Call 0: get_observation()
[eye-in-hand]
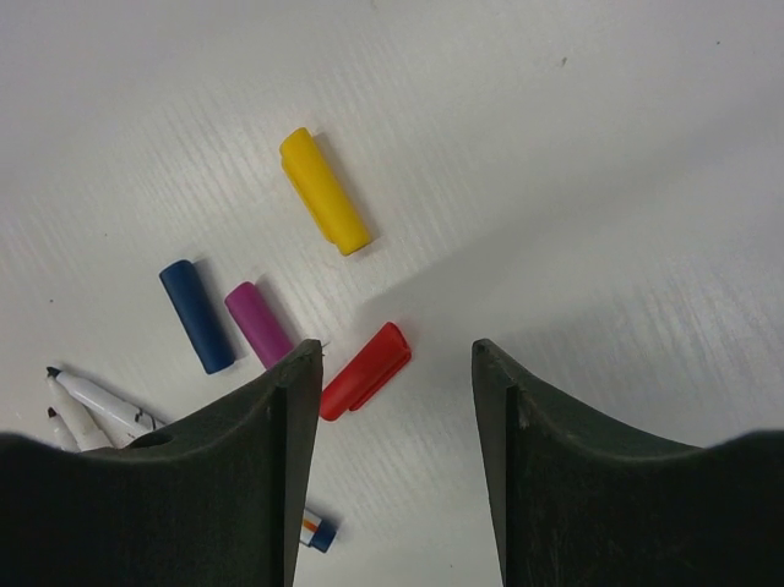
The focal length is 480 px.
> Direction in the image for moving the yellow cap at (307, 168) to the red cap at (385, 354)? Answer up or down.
down
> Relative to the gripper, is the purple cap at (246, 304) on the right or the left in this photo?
left
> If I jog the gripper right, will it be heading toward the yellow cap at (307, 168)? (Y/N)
N.
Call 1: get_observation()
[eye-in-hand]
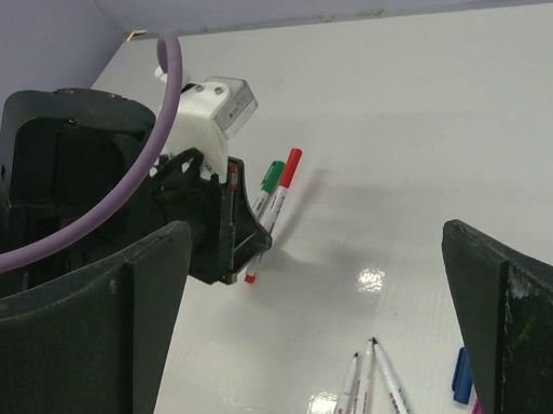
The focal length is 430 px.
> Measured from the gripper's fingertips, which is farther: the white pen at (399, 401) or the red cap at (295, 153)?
red cap
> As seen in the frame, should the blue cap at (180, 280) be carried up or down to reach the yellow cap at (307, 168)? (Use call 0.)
up
